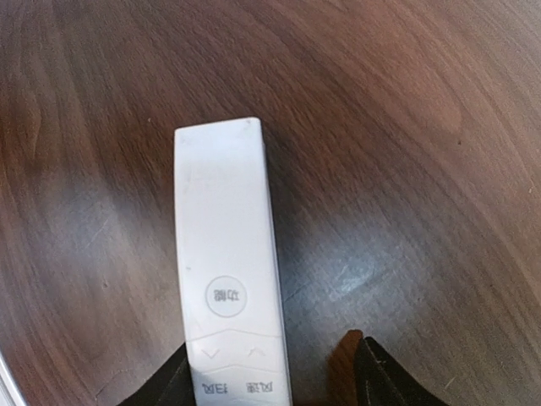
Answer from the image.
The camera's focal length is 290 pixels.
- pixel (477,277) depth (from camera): 9.8 centimeters
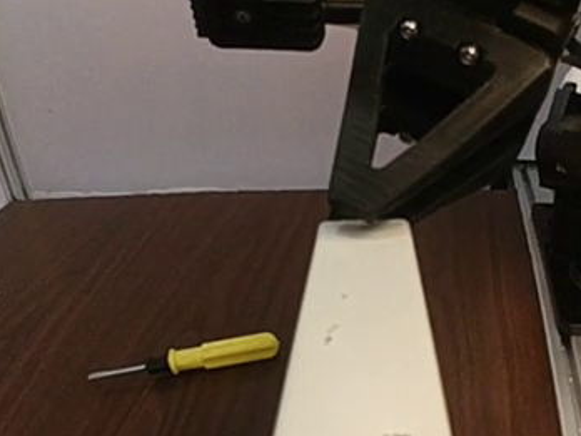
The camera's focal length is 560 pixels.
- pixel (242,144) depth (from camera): 70.9 centimeters
